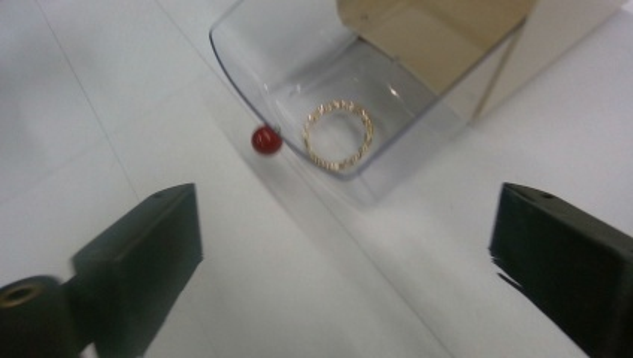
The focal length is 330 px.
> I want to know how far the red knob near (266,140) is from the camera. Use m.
About 0.173 metres
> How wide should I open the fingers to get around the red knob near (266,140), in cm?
About 1.6 centimetres
